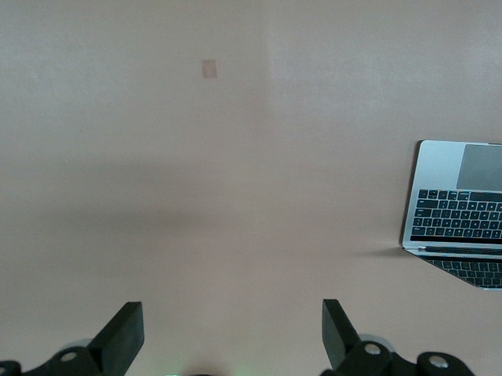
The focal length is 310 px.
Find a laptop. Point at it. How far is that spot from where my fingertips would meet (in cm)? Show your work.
Where the fingertips would meet: pixel (234, 306), depth ~ 16.4 cm
Laptop: pixel (452, 229), depth ~ 58.3 cm
Ahead = object depth - fingertip depth = 58.3 - 16.4 = 41.9 cm
Right of the fingertips ~ 39.5 cm
Down from the fingertips ~ 1.1 cm
Straight-line distance = sqrt(ahead**2 + right**2 + down**2) = sqrt(41.9**2 + 39.5**2 + 1.1**2) = 57.6 cm
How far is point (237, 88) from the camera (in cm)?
52.4
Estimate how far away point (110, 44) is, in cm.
50.5
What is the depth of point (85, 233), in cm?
58.6
